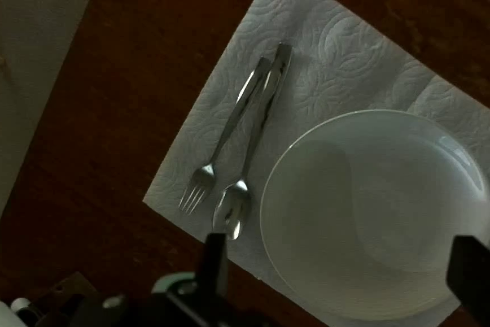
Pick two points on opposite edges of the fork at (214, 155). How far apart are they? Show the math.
Real span ≈ 18.5 cm
Edges: (186, 212), (264, 57)
Span in pixels = sqrt((264 - 186)^2 + (212 - 57)^2) = 174 px
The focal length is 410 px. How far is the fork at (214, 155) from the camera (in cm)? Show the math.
Distance from the camera = focal length * real span / span in pixels = 410 * 18.5 / 174 = 43.6 cm
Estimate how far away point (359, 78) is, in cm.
38.8
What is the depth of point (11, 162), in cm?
112.4
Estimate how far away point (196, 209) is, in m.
0.461
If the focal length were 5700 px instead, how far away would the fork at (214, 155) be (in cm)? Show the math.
Distance from the camera = focal length * real span / span in pixels = 5700 * 18.5 / 174 = 606.0 cm
